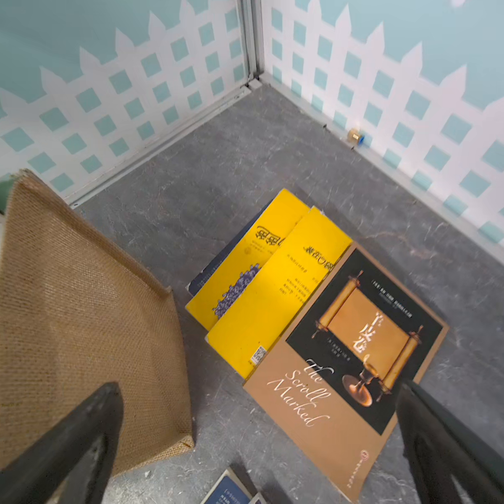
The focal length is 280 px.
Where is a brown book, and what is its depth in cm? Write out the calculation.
Pixel: (339, 362)
Edges: (297, 444), (413, 295)
Apparent size = sqrt((413 - 297)**2 + (444 - 295)**2) = 189 px
Physical size ~ 20.8 cm
Depth = focal length * physical size / apparent size = 280 * 20.8 / 189 = 30.8 cm
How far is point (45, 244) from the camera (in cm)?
17.9
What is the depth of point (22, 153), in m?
0.451
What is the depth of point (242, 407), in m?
0.333
